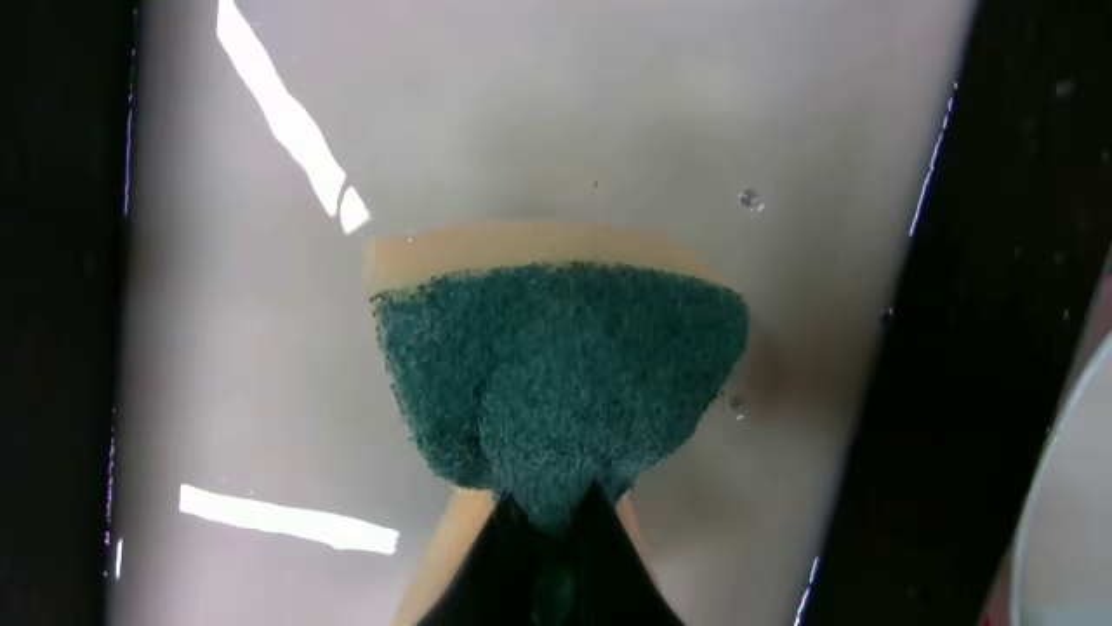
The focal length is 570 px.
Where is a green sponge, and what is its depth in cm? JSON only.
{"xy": [562, 362], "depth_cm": 8.8}
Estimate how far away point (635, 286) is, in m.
0.091
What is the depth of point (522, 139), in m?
0.122
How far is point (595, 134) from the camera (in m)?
0.122
